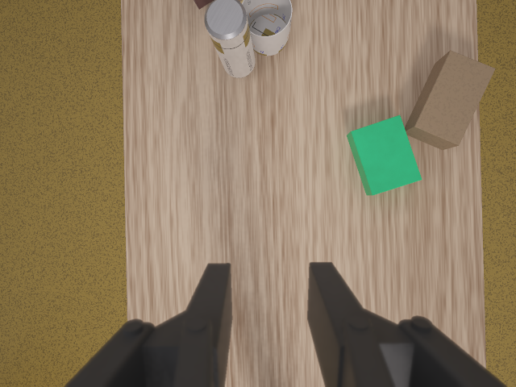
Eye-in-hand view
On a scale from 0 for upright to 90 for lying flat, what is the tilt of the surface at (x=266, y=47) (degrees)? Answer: 4
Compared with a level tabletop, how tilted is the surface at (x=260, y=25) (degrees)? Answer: 0
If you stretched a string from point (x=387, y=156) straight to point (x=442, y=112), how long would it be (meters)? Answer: 0.10
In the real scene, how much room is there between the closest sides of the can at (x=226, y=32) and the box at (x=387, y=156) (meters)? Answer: 0.19
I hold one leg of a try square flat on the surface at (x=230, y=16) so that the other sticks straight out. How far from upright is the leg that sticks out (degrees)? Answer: 0
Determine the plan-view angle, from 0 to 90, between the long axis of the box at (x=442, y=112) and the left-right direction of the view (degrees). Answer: 65
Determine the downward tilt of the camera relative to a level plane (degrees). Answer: 86
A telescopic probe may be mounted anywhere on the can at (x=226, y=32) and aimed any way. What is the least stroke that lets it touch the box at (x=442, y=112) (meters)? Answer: 0.26
